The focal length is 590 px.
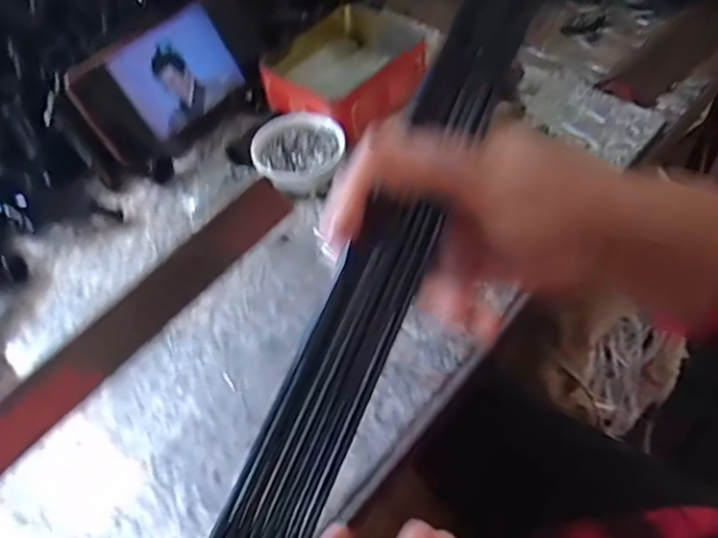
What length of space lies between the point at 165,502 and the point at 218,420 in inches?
2.06

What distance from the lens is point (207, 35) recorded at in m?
0.498

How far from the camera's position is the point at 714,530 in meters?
0.404

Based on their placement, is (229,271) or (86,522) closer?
(86,522)

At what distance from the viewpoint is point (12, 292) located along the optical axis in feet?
1.392

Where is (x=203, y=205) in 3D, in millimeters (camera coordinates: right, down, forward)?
(-123, -51, 468)

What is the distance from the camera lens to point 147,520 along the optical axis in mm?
320

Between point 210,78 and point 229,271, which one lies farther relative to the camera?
point 210,78

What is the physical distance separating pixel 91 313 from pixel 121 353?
0.141 ft

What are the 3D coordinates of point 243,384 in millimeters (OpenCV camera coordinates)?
(-72, 72, 367)

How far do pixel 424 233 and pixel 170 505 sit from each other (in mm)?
215

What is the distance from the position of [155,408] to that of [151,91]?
260mm

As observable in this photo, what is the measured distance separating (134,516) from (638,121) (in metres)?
0.470

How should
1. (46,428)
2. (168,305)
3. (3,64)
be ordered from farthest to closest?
1. (3,64)
2. (168,305)
3. (46,428)

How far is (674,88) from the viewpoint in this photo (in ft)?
1.790

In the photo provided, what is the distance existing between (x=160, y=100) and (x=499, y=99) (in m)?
0.290

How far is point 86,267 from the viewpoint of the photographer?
43.9cm

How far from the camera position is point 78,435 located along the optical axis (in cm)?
35.5

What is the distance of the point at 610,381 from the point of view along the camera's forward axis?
91.7 centimetres

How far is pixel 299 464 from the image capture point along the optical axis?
247mm

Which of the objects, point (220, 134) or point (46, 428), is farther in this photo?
point (220, 134)

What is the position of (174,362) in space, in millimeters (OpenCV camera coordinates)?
(-119, 60, 381)

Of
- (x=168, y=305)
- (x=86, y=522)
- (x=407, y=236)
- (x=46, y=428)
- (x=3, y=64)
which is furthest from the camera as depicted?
(x=3, y=64)
